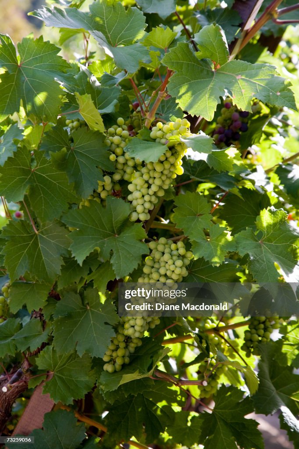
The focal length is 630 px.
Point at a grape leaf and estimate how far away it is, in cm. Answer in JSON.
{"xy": [222, 81], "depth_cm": 86.2}
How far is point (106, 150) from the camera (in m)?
0.876
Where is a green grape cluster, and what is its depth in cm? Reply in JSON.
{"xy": [211, 362], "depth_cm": 104.3}
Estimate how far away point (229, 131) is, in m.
1.162
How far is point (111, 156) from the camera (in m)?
0.874
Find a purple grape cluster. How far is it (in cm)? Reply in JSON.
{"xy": [230, 125], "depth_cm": 118.2}
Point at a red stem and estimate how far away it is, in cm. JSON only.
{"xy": [158, 99], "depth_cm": 88.6}
